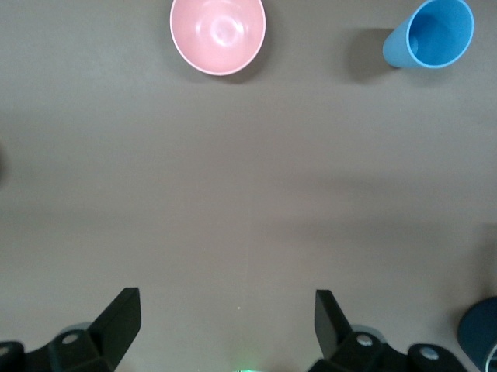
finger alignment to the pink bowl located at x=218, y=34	3.5 cm to the left; 26.0 cm up
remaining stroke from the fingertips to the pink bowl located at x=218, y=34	33.0 cm
